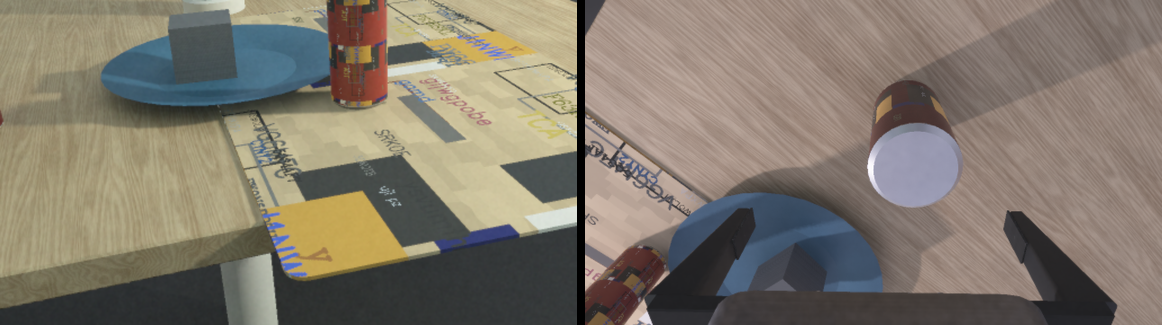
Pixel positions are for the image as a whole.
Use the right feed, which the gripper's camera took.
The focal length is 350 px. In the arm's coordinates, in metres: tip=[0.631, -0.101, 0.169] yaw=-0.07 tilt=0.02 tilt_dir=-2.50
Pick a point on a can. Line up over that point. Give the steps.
Can: pixel (912, 146)
Spot straight below the gripper: (883, 86)
Error right in the picture ~ 0.021 m
Error up in the picture ~ -0.008 m
Picture right, in the arm's axes = (cos(yaw), sin(yaw)) = (cos(-0.07), sin(-0.07)) = (0.998, -0.070)
Picture up, in the arm's axes = (-sin(yaw), cos(yaw)) = (0.070, 0.998)
Move = error right * picture right + error up * picture up = 0.021 * (0.998, -0.070) + (-0.008) * (0.070, 0.998) = (0.020, -0.009) m
Target = tip + move = (0.631, -0.101) + (0.020, -0.009) = (0.651, -0.110) m
Length of the move = sqrt(0.020**2 + (-0.009)**2) = 0.022 m
Lined up already (within 0.02 m)? 0.022 >= 0.02, so no
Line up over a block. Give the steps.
Block: pixel (789, 273)
Spot straight below the gripper: (883, 86)
Error right in the picture ~ -0.099 m
Error up in the picture ~ -0.192 m
Picture right, in the arm's axes = (cos(yaw), sin(yaw)) = (cos(-0.07), sin(-0.07)) = (0.998, -0.070)
Picture up, in the arm's axes = (-sin(yaw), cos(yaw)) = (0.070, 0.998)
Move = error right * picture right + error up * picture up = -0.099 * (0.998, -0.070) + (-0.192) * (0.070, 0.998) = (-0.112, -0.185) m
Target = tip + move = (0.631, -0.101) + (-0.112, -0.185) = (0.519, -0.286) m
Length of the move = sqrt((-0.112)**2 + (-0.185)**2) = 0.216 m
Lined up already (within 0.02 m)? 0.216 >= 0.02, so no
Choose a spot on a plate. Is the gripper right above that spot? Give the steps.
Plate: pixel (780, 234)
Spot straight below the gripper: (883, 86)
Error right in the picture ~ -0.120 m
Error up in the picture ~ -0.176 m
Picture right, in the arm's axes = (cos(yaw), sin(yaw)) = (cos(-0.07), sin(-0.07)) = (0.998, -0.070)
Picture up, in the arm's axes = (-sin(yaw), cos(yaw)) = (0.070, 0.998)
Move = error right * picture right + error up * picture up = -0.120 * (0.998, -0.070) + (-0.176) * (0.070, 0.998) = (-0.132, -0.167) m
Target = tip + move = (0.631, -0.101) + (-0.132, -0.167) = (0.499, -0.268) m
Length of the move = sqrt((-0.132)**2 + (-0.167)**2) = 0.213 m
Lined up (within 0.02 m)? 0.213 >= 0.02, so no
